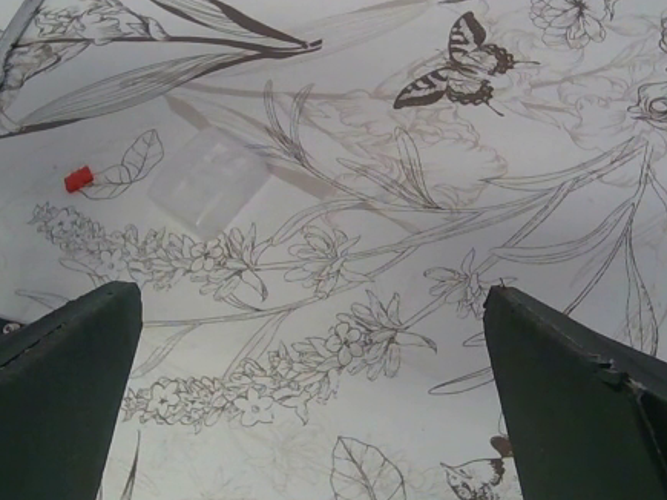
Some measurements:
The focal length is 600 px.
1. From the camera, how far is the point at <430, 201> in meters? Use a full sentence.
The distance between the lens and the point at <430, 201> is 0.343 m.
2. distance camera the point at <315, 217>
Measure in meters. Tell me briefly.
The depth at the point at <315, 217> is 0.352 m.
3. Determine whether the point at <72, 175> is positioned at a distance of less than 0.7 m from the camera. (Y/N)
Y
4. Looking at this photo, what's the depth of the point at <262, 493> in meters? Use a full sentence.
From the viewpoint of this photo, the point at <262, 493> is 0.291 m away.
5. depth from camera for the point at <71, 335>
Measure in meters. Use a full sentence.
The point at <71, 335> appears at a camera distance of 0.107 m.
